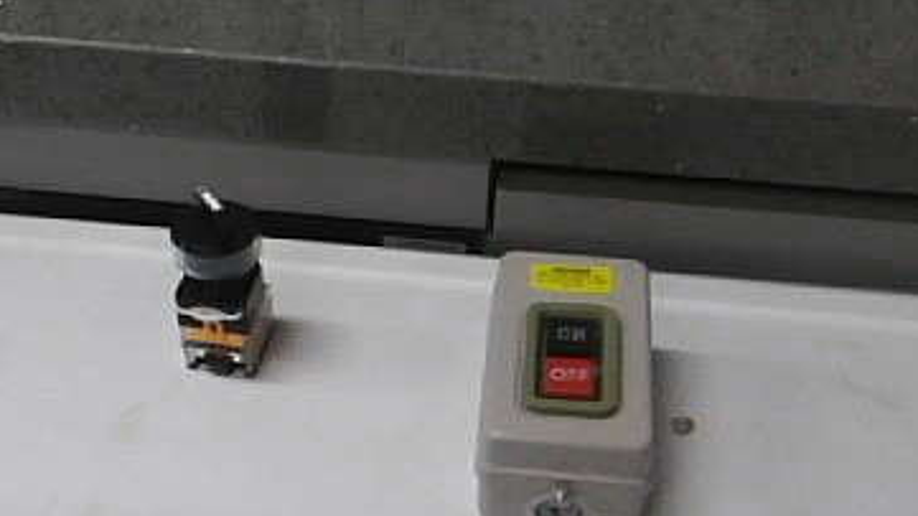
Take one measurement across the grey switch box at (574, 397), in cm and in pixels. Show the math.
True size: about 5.6 cm
Endpoints: (484, 390), (651, 404)
Apparent size = sqrt((651 - 484)^2 + (404 - 390)^2) = 168 px
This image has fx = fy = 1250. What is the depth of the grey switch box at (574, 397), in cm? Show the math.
Depth = focal length * true size / apparent size = 1250 * 5.6 / 168 = 41.7 cm
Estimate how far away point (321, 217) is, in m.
0.57
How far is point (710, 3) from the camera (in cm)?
53.2
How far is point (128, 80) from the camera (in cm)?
52.0
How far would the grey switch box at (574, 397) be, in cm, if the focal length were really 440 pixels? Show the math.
Depth = focal length * true size / apparent size = 440 * 5.6 / 168 = 14.7 cm
